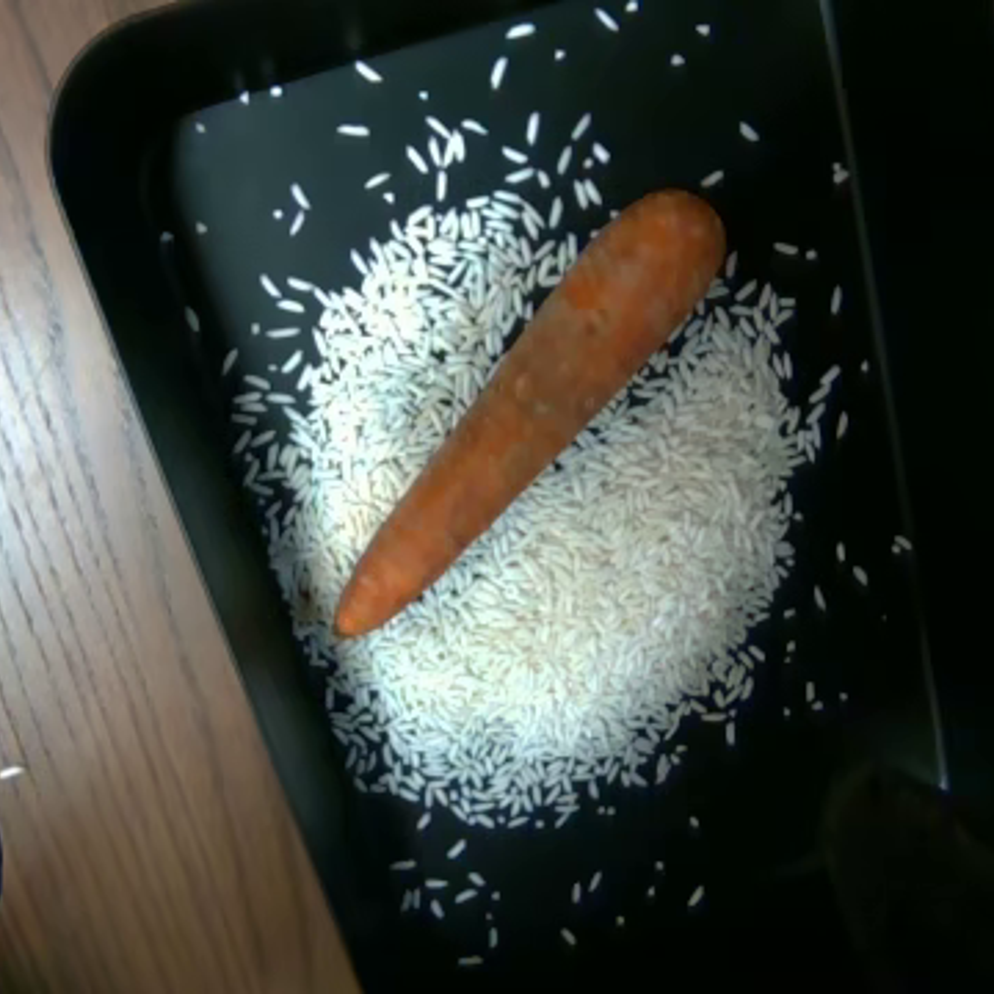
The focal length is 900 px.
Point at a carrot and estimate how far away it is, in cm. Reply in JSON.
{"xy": [636, 280], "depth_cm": 19.4}
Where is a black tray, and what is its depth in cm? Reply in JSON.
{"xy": [862, 81], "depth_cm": 20.8}
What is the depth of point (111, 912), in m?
0.253
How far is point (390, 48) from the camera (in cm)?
20.0
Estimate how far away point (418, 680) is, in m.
0.239
